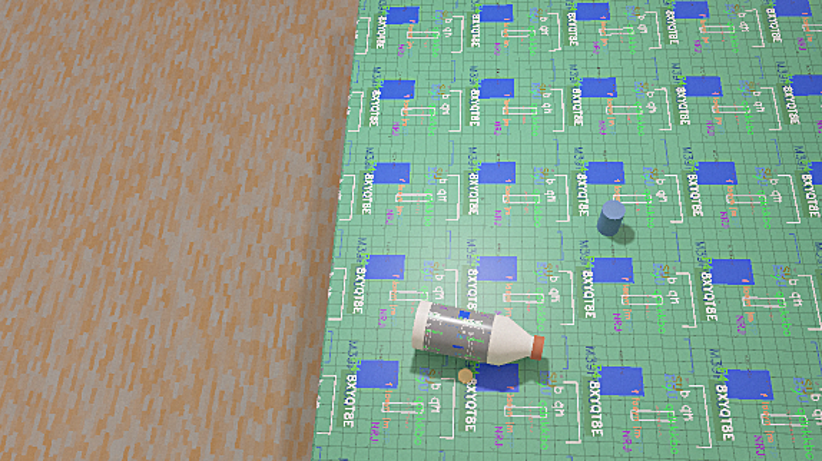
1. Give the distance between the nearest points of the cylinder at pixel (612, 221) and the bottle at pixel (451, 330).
0.183 meters
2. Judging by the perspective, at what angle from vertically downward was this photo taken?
29 degrees
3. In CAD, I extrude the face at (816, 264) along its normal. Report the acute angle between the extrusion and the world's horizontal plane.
90 degrees
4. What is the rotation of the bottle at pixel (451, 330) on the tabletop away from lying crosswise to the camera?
13 degrees
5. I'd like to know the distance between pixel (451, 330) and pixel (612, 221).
0.264 meters
